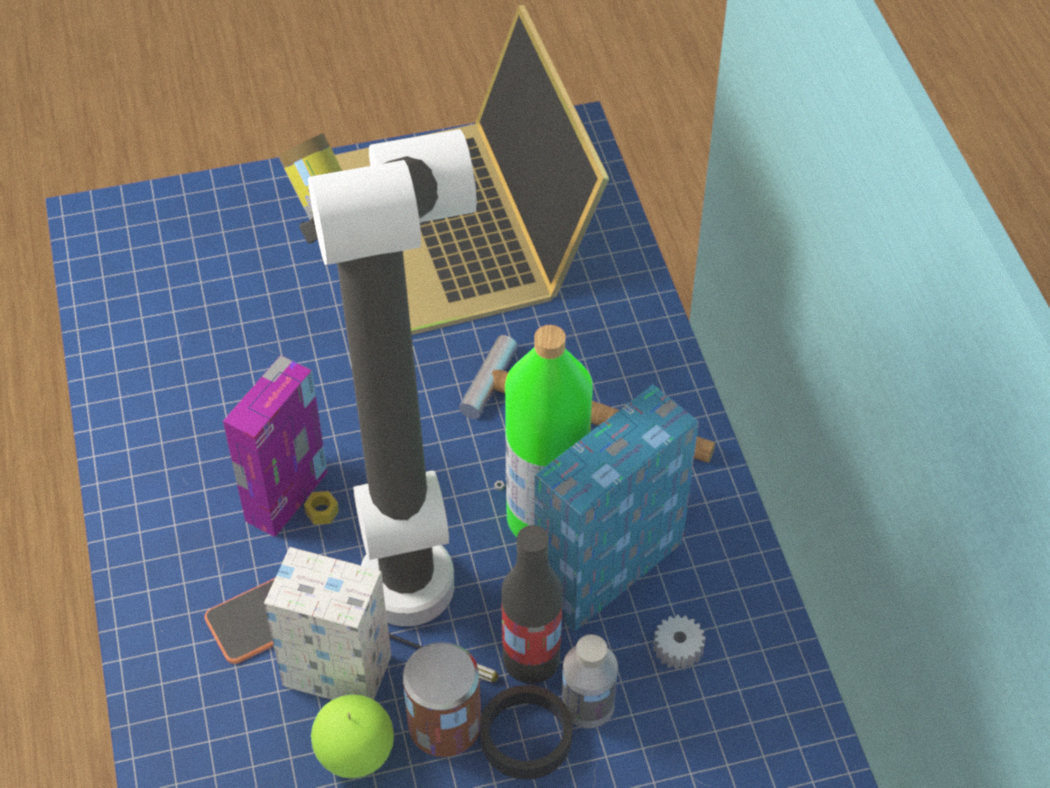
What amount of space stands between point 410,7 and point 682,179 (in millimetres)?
749

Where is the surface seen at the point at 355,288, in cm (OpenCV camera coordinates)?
(-14.8, -9.2, 153.5)

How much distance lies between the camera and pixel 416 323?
6.930 ft

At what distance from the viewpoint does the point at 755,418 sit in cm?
255.3

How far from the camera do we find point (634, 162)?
11.355 ft

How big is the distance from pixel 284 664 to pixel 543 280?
61.3 centimetres

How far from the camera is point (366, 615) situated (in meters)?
1.70

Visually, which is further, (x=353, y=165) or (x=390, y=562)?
(x=353, y=165)

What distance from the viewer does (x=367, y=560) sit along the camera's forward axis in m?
1.88

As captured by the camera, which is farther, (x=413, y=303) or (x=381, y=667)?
(x=413, y=303)

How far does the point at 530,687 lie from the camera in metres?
1.80

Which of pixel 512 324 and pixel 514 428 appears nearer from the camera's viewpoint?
pixel 514 428

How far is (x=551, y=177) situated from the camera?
6.969ft

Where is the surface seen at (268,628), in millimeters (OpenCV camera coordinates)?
(-271, 247, 1861)

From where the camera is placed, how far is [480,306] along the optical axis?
6.983ft

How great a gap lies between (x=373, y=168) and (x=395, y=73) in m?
2.18

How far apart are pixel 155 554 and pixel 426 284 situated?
1.559ft
